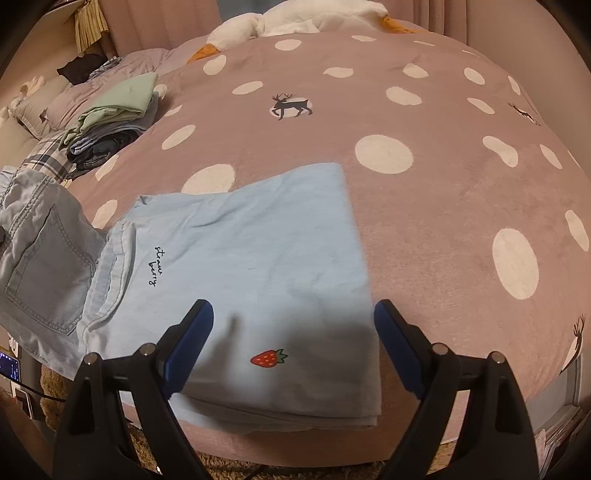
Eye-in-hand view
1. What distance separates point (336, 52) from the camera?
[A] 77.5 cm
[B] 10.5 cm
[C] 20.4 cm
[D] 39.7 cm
[D]
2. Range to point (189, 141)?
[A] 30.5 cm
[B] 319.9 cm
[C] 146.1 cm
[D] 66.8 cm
[A]
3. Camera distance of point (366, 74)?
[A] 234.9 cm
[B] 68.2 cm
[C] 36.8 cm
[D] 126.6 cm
[C]
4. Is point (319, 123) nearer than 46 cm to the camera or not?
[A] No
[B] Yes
[B]
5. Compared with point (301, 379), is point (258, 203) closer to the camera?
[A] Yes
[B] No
[B]
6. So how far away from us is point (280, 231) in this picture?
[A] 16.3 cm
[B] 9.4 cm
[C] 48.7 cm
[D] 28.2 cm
[A]
